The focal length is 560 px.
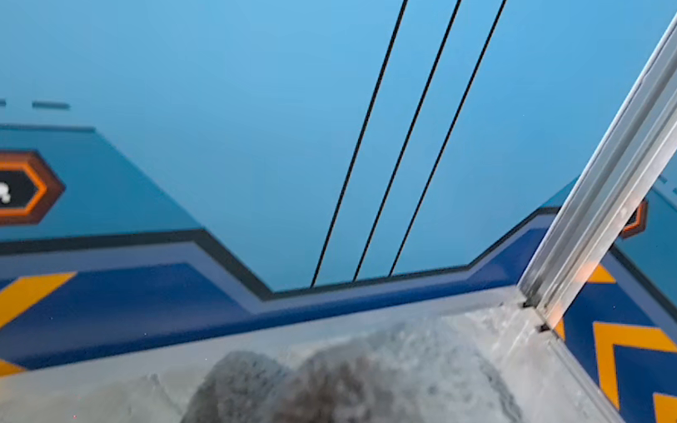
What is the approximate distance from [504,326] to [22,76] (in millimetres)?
397

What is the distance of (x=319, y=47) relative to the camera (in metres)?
0.320

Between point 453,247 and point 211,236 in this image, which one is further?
point 453,247

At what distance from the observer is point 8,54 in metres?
0.262

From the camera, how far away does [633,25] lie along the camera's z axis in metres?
0.410

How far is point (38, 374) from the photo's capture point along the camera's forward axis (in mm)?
367

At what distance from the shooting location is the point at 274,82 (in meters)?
0.323

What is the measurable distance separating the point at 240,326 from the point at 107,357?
8.9 cm

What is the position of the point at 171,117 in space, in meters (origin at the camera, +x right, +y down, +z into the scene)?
(-0.085, -0.046, 0.312)

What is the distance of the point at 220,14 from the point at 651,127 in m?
0.365

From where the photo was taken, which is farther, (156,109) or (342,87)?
(342,87)

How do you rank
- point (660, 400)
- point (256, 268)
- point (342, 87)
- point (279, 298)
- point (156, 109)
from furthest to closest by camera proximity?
point (660, 400)
point (279, 298)
point (256, 268)
point (342, 87)
point (156, 109)

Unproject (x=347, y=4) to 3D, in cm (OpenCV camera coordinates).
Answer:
(0.7, -10.6, 31.0)

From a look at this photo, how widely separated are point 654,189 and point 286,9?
0.374m

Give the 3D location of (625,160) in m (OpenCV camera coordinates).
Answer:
(0.261, -0.044, 0.474)

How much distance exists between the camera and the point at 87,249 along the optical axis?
33.9 centimetres

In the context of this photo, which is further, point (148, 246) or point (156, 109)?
point (148, 246)

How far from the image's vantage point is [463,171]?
439 millimetres

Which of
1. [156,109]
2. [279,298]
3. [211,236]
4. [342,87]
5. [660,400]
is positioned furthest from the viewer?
[660,400]

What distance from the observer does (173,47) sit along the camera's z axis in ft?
0.948

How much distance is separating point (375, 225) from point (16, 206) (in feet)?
0.747

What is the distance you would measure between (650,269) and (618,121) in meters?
0.133

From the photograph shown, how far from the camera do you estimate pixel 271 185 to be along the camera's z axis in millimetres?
368
